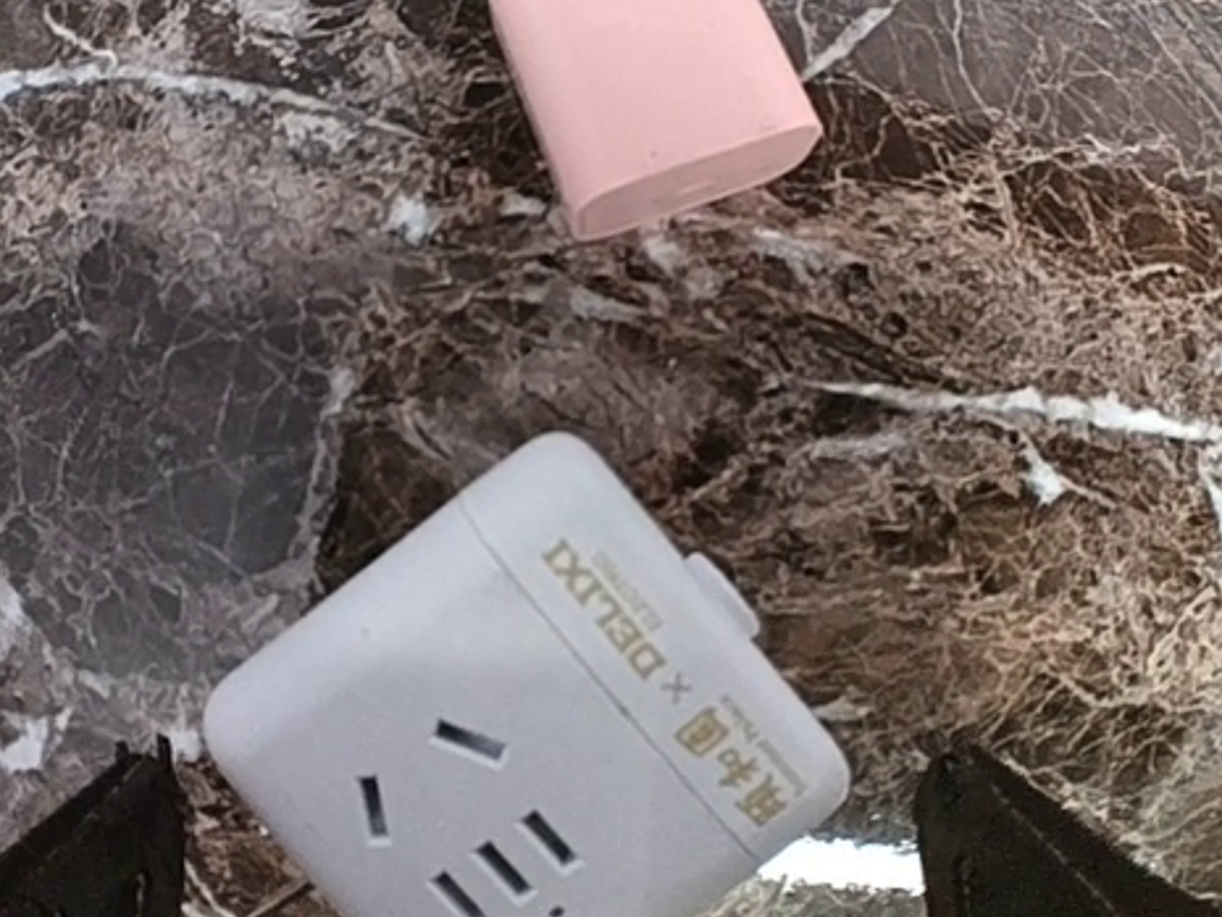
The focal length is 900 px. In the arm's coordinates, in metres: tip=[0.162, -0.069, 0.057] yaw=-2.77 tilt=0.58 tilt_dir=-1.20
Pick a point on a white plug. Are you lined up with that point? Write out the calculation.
White plug: at (524, 747)
Spot straight below the gripper: (562, 815)
Error right in the picture ≈ -0.004 m
Error up in the picture ≈ 0.010 m
Picture right, in the arm's axes = (cos(yaw), sin(yaw)) = (cos(-2.77), sin(-2.77)) = (-0.932, -0.363)
Picture up, in the arm's axes = (-sin(yaw), cos(yaw)) = (0.363, -0.932)
Move = error right * picture right + error up * picture up = -0.004 * (-0.932, -0.363) + 0.010 * (0.363, -0.932) = (0.007, -0.008) m
Goal = tip + move = (0.162, -0.069) + (0.007, -0.008) = (0.169, -0.077) m
Length of the move = sqrt(0.007^2 + (-0.008)^2) = 0.011 m
Lined up (within 0.02 m)? 0.011 < 0.02, so yes
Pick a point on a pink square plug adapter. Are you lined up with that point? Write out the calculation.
Pink square plug adapter: at (658, 85)
Spot straight below the gripper: (562, 815)
Error right in the picture ≈ 0.017 m
Error up in the picture ≈ 0.096 m
Picture right, in the arm's axes = (cos(yaw), sin(yaw)) = (cos(-2.77), sin(-2.77)) = (-0.932, -0.363)
Picture up, in the arm's axes = (-sin(yaw), cos(yaw)) = (0.363, -0.932)
Move = error right * picture right + error up * picture up = 0.017 * (-0.932, -0.363) + 0.096 * (0.363, -0.932) = (0.019, -0.096) m
Goal = tip + move = (0.162, -0.069) + (0.019, -0.096) = (0.181, -0.165) m
Length of the move = sqrt(0.019^2 + (-0.096)^2) = 0.098 m
Lined up (within 0.02 m)? 0.098 >= 0.02, so no
